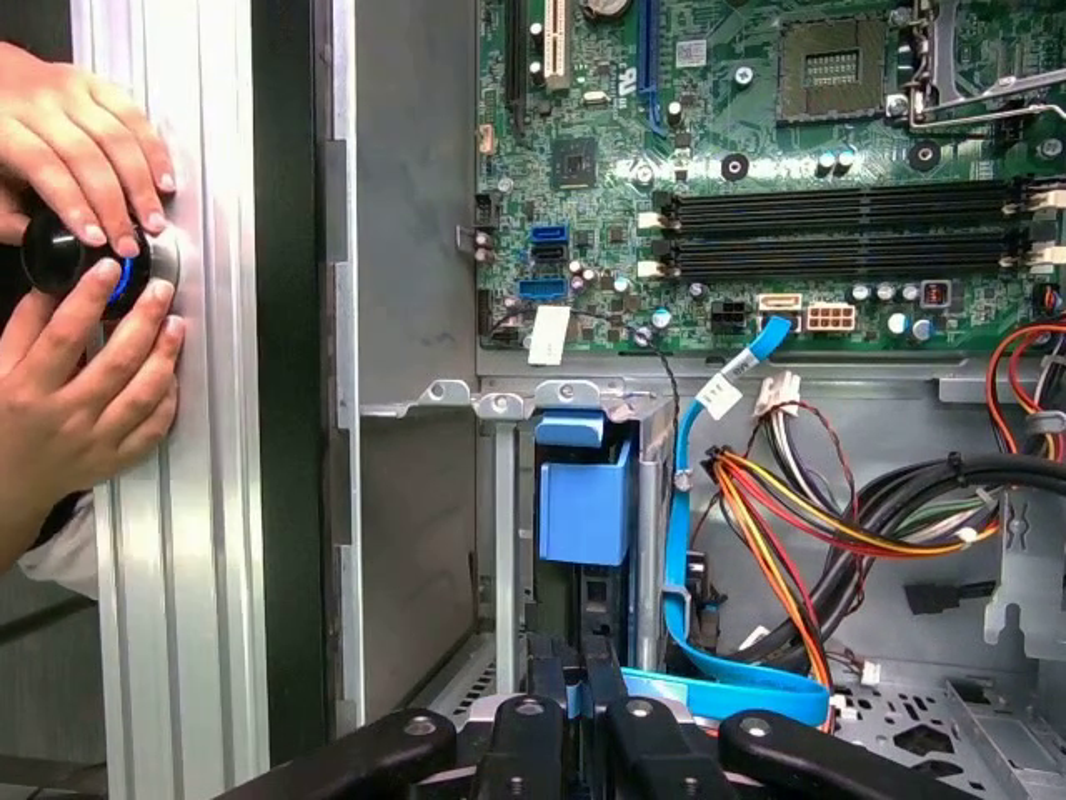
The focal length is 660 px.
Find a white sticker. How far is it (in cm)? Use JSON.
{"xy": [553, 317], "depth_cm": 25.8}
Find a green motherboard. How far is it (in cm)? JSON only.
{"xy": [702, 167], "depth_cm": 29.3}
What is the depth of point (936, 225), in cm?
26.8
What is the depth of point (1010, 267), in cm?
25.9
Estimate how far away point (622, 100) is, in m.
0.300
